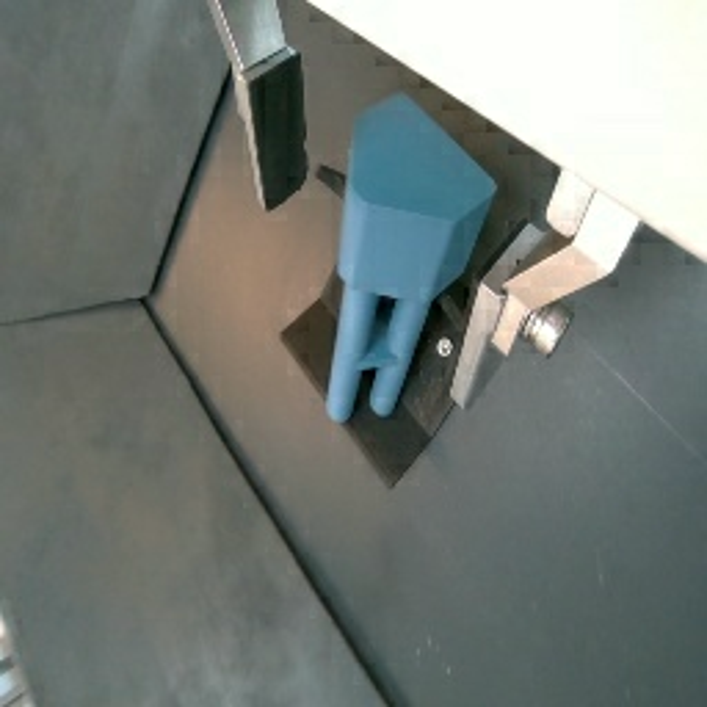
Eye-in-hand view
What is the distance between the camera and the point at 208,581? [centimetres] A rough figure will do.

36

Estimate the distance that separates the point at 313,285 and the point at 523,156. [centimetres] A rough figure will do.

17

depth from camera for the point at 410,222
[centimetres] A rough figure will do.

18

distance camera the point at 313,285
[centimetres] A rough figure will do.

35

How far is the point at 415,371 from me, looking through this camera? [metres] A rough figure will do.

0.31

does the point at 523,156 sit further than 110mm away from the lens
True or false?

True.

